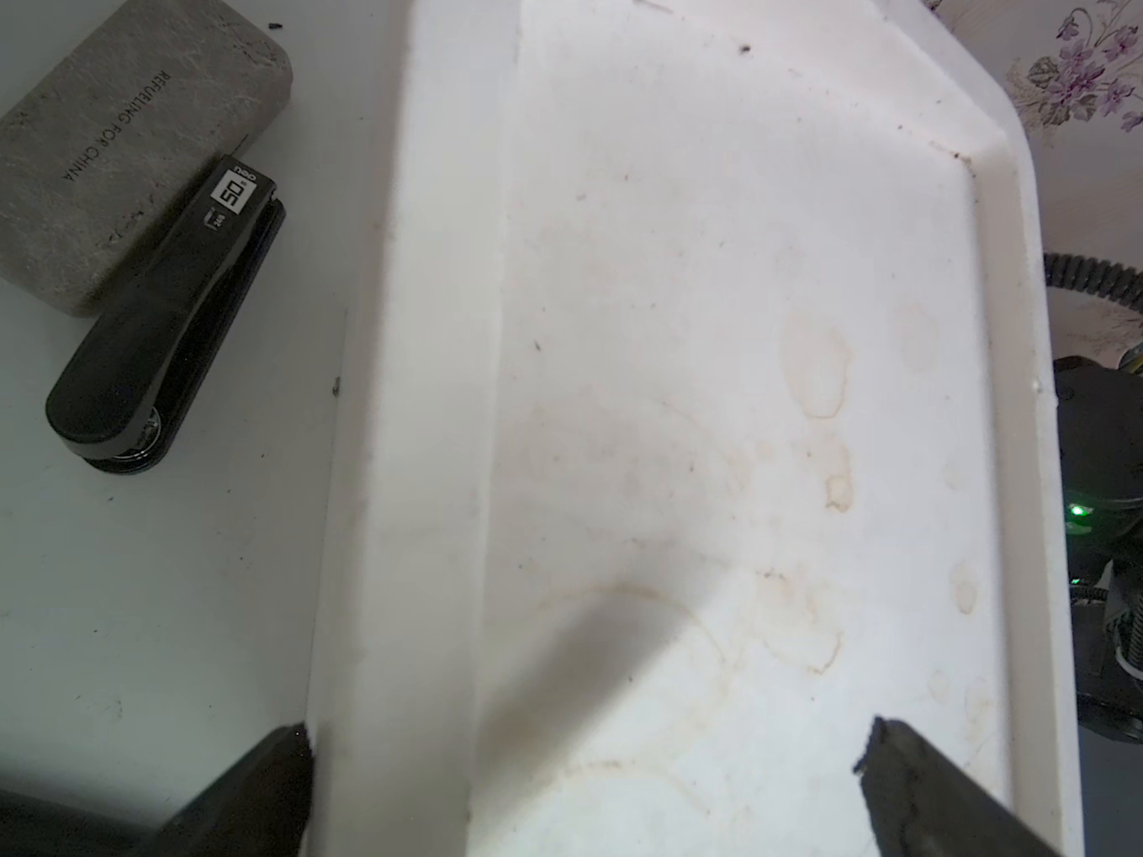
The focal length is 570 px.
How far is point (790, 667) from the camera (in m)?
0.134
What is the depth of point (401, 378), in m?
0.082
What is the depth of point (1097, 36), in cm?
50.4
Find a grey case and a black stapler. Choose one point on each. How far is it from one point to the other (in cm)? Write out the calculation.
Grey case: at (102, 143), depth ≈ 25.8 cm
Black stapler: at (173, 328), depth ≈ 24.5 cm
Offset in the image plane ≈ 9.2 cm
Depth offset = 25.8 − 24.5 = 1.3 cm
Straight-line distance = √(offset in the image plane² + depth offset²) = √(9.2² + 1.3²) = 9.3 cm
